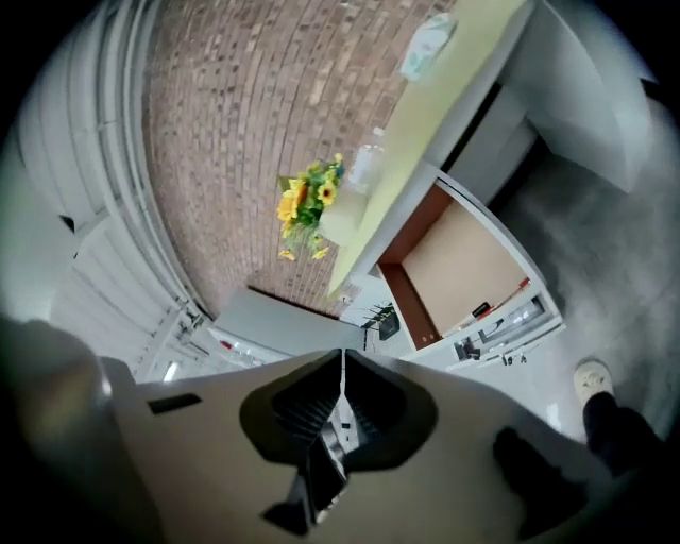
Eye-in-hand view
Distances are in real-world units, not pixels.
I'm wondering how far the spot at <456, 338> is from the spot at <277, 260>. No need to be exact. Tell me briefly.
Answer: Around 131 centimetres.
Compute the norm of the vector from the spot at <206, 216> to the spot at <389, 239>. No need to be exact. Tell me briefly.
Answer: Around 143 centimetres.
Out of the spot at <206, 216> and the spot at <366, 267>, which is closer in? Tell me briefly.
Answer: The spot at <366, 267> is in front.
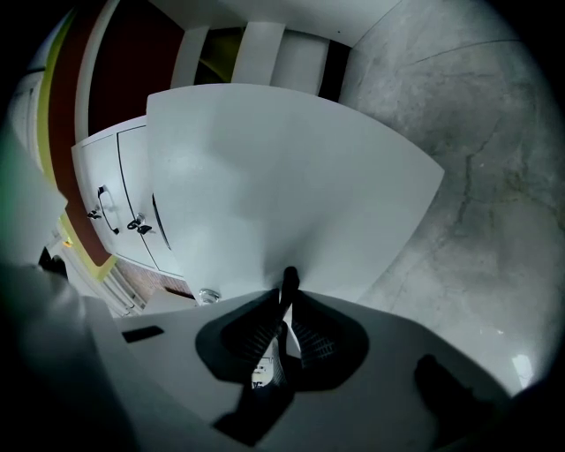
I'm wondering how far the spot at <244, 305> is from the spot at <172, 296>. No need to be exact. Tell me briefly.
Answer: Around 189 centimetres.
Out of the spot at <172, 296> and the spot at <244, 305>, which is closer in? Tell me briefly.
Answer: The spot at <244, 305> is in front.
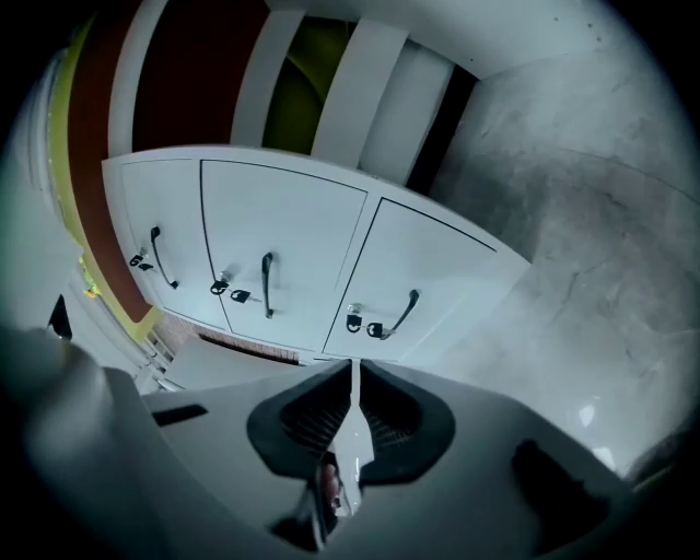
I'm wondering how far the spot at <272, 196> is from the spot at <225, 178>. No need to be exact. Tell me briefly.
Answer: Around 5 centimetres.
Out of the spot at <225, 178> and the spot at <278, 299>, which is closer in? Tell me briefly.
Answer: The spot at <225, 178> is in front.
